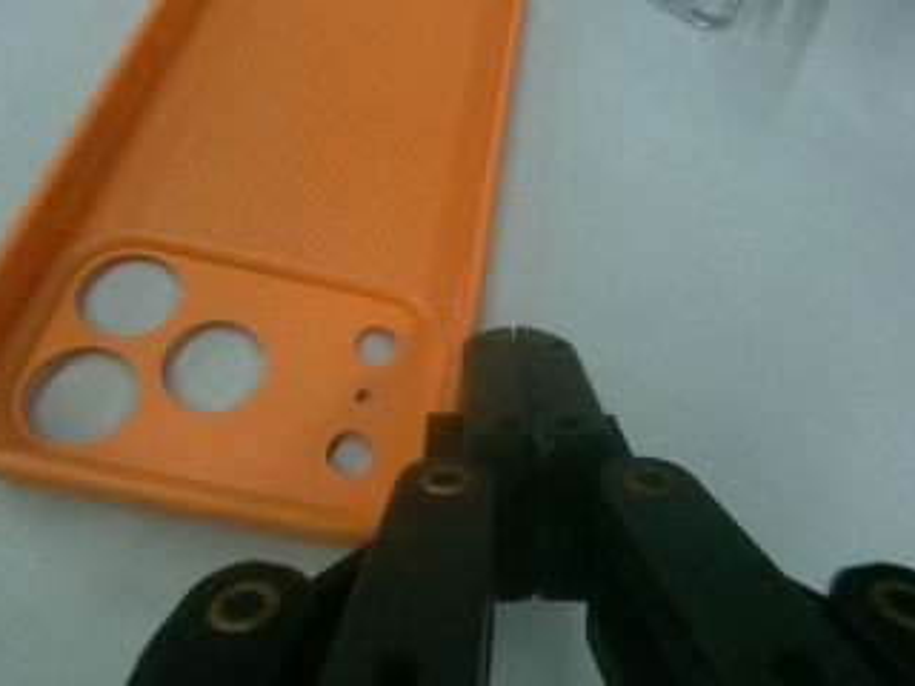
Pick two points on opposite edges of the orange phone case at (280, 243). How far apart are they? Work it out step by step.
Actual span ≈ 8.1 cm
Endpoints: (34, 196), (480, 281)
Span in pixels = sqrt((480 - 34)^2 + (281 - 196)^2) = 454 px
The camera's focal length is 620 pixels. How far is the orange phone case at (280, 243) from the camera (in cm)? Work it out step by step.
Depth = focal length * actual span / span in pixels = 620 * 8.1 / 454 = 11.1 cm
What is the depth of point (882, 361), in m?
0.14
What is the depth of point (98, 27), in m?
0.13
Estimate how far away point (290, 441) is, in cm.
9.6
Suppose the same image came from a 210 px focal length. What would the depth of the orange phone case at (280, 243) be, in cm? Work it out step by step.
Depth = focal length * actual span / span in pixels = 210 * 8.1 / 454 = 3.7 cm
